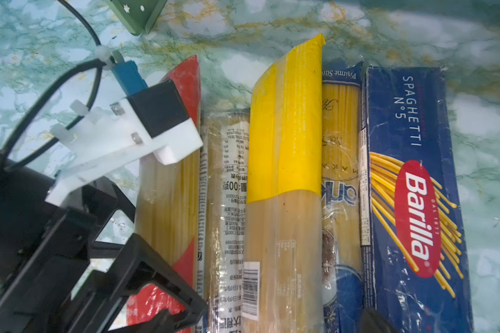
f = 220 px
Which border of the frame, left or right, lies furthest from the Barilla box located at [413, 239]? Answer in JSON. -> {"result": "left"}
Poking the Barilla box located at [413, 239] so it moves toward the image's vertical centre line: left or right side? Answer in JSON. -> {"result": "right"}
